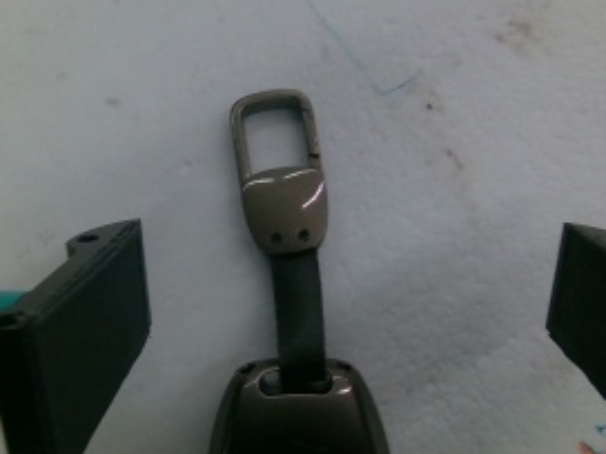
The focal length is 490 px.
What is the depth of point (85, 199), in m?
0.126
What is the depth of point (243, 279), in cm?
12.3
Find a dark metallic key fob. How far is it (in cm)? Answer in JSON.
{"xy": [299, 426], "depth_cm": 10.0}
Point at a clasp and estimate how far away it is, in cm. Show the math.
Pixel: (275, 139)
Edge pixels: (241, 178), (320, 165)
Size in the image = sqrt((320 - 241)^2 + (178 - 165)^2) = 80 px
True size: about 2.0 cm
Distance = focal length * true size / size in the image = 490 * 2.0 / 80 = 12.2 cm
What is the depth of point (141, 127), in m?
0.129
